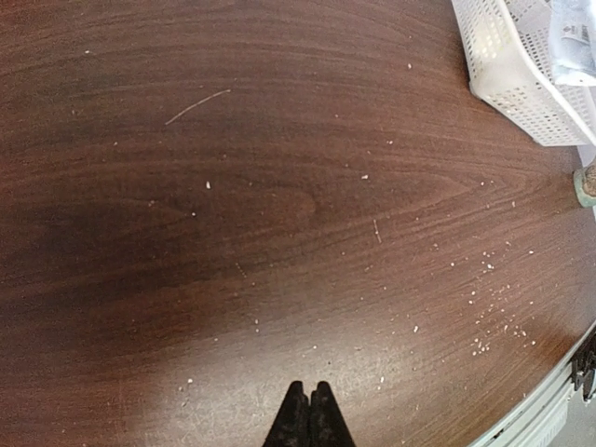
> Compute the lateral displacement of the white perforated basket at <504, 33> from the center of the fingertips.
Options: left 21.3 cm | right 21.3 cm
right 21.3 cm
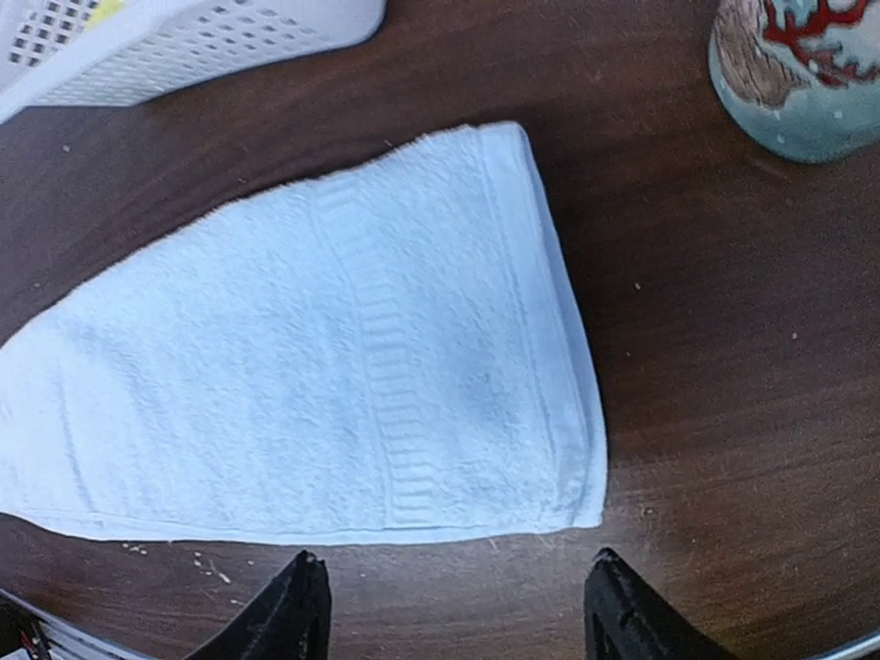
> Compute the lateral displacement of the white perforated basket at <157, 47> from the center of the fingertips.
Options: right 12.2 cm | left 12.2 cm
left 12.2 cm
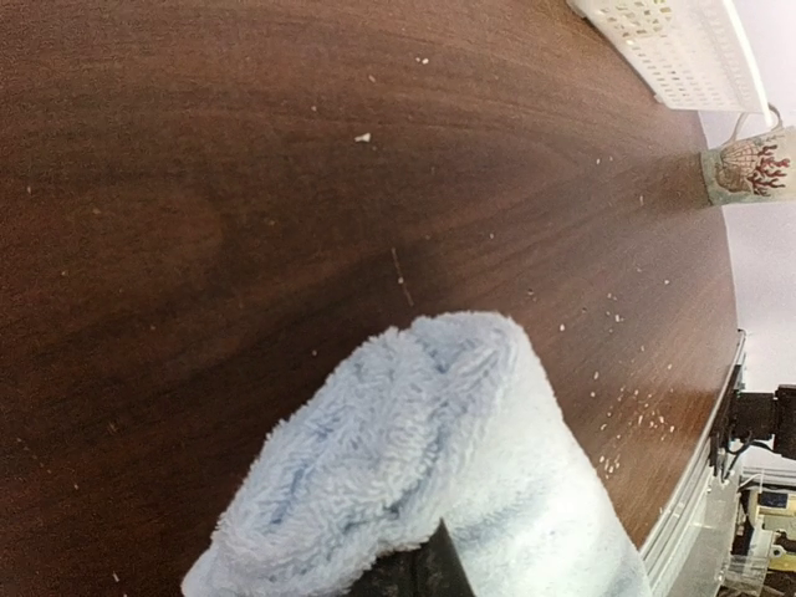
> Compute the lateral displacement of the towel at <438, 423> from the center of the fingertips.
right 0.5 cm
